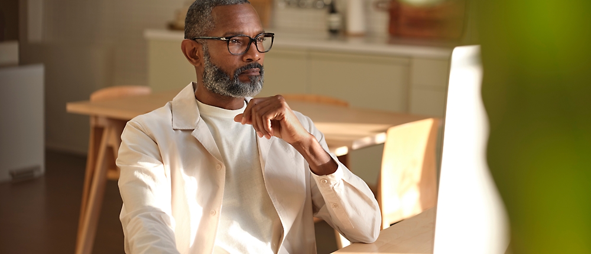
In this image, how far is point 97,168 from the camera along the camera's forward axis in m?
2.83

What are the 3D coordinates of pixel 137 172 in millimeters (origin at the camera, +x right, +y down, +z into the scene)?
(-323, 93, 1265)

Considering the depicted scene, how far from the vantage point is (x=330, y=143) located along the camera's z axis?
225 centimetres

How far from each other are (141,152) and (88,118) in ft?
13.6

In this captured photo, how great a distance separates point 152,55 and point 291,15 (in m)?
1.12

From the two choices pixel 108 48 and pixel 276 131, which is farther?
pixel 108 48

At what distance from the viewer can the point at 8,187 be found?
4191mm

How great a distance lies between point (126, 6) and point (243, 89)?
429 cm

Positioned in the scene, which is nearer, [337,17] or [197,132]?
[197,132]

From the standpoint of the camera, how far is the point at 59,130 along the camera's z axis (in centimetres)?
536

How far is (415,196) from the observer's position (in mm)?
2312

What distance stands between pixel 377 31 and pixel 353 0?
297 mm

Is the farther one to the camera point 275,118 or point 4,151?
point 4,151

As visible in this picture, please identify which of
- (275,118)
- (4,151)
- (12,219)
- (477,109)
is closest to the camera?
(477,109)

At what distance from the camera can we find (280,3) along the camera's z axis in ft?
15.8

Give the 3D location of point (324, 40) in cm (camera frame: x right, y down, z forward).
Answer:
(19, -56, 402)

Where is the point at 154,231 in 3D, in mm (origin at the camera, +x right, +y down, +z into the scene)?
(-266, 197, 1165)

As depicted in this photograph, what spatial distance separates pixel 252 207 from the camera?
1408 mm

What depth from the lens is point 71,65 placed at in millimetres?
5176

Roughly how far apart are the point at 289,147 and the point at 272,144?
0.04 metres

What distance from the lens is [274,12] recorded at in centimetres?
489

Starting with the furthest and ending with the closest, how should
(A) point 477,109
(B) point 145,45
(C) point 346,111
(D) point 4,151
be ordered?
(B) point 145,45 → (D) point 4,151 → (C) point 346,111 → (A) point 477,109

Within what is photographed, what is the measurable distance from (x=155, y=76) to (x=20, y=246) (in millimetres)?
1935
